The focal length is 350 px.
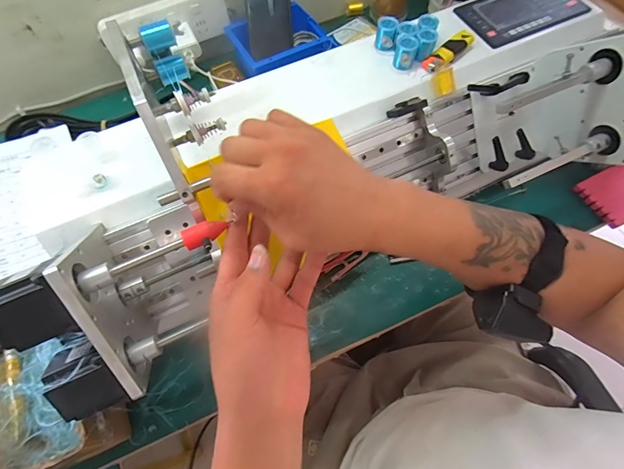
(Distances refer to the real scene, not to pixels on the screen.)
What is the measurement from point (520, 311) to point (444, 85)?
0.942 feet

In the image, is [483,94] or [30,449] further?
[483,94]

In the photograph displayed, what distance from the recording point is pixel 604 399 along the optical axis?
0.494m

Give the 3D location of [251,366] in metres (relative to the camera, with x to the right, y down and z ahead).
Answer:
(-0.044, 0.095, 0.249)

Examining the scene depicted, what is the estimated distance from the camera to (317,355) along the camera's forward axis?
42.3 centimetres

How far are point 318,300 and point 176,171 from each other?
250 mm

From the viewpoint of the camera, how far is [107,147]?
402 millimetres

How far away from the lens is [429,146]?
43.9cm

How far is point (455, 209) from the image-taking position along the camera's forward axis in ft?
0.986

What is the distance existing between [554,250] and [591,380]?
1.087 feet

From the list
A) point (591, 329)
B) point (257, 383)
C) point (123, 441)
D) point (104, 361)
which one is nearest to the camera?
point (257, 383)

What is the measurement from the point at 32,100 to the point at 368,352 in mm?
780

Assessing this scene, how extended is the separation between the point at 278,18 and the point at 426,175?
14.52 inches

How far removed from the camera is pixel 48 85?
59.3 centimetres

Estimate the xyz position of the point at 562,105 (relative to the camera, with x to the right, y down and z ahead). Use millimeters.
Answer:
(295, -152, 422)

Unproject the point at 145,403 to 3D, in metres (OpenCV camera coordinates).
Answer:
(-0.194, 0.196, 0.396)

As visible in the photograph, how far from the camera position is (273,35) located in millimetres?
588

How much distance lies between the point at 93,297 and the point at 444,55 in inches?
18.81

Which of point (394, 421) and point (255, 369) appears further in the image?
point (394, 421)

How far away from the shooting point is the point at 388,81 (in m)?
0.458

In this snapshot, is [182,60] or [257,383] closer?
[257,383]

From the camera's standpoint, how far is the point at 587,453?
24.1cm

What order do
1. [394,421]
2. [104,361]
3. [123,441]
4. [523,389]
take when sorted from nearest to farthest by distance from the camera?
[104,361] → [123,441] → [394,421] → [523,389]
